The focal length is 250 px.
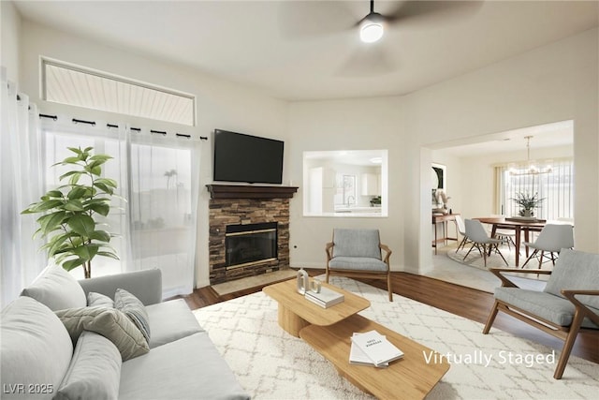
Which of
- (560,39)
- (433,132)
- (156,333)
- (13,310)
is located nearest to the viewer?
(13,310)

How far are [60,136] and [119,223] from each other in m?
1.06

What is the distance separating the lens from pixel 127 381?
3.92 feet

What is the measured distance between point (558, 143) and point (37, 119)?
30.0 ft

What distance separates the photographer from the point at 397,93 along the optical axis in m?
4.17

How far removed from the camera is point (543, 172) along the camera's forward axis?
5578mm

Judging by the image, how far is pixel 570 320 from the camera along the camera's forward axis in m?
1.80

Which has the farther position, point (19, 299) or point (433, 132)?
point (433, 132)

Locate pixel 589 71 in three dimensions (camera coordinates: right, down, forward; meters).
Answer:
(3.01, -1.33, 2.56)

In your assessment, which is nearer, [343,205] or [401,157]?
[401,157]

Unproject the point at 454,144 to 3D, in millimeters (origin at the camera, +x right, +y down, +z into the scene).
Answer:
(2473, -882, 3936)

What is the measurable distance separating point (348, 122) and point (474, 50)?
77.0 inches

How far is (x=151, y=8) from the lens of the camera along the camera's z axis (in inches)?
90.3

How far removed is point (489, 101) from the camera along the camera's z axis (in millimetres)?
3295

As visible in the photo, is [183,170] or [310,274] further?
[310,274]

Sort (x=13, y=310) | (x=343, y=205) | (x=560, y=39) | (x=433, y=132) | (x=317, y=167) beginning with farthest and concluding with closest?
(x=343, y=205)
(x=317, y=167)
(x=433, y=132)
(x=560, y=39)
(x=13, y=310)

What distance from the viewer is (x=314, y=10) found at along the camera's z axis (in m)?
2.29

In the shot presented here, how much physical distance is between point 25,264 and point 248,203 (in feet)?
8.16

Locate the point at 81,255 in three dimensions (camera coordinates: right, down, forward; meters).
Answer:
(-1.86, 0.47, 2.10)

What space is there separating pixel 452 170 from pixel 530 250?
2686mm

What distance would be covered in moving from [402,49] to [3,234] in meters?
4.16

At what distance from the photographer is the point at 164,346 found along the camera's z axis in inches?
59.5

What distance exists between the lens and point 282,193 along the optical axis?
14.0 feet
